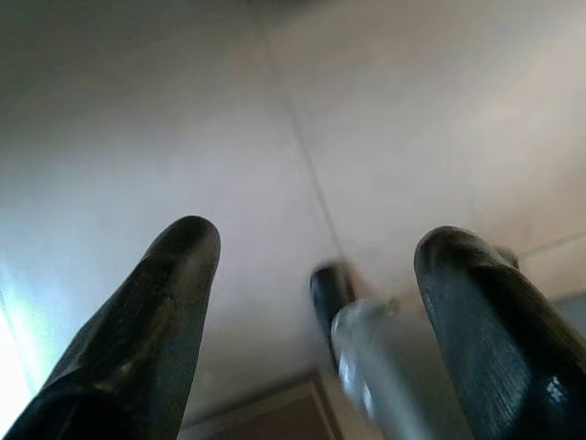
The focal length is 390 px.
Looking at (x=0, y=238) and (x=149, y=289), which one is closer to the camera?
(x=149, y=289)

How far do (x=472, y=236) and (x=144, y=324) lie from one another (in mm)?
77

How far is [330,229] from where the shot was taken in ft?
2.152

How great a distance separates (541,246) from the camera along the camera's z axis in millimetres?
657

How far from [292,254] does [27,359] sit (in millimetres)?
484

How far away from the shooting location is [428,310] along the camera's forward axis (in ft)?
0.322

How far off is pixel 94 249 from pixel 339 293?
0.422 m

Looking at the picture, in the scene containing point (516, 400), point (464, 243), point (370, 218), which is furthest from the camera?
point (370, 218)

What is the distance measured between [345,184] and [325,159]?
0.054m

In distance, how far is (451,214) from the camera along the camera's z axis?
0.658 metres

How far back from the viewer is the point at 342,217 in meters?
0.656

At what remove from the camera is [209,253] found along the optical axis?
0.095 metres

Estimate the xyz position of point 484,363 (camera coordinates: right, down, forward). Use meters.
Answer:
(0.035, 0.026, 0.070)

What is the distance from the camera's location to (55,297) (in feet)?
2.164

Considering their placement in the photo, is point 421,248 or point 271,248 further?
point 271,248

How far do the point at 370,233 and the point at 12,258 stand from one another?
0.614 m

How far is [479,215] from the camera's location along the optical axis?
0.661 metres

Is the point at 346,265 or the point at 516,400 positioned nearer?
the point at 516,400

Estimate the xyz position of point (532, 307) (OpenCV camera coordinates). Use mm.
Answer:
(41, 15, 65)

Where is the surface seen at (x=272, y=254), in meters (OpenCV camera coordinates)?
(-0.034, 0.059, 0.660)

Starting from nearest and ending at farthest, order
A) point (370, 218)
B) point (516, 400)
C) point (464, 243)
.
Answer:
point (516, 400) < point (464, 243) < point (370, 218)

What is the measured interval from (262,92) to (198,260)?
2.056 ft

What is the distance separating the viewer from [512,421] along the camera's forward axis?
0.205ft
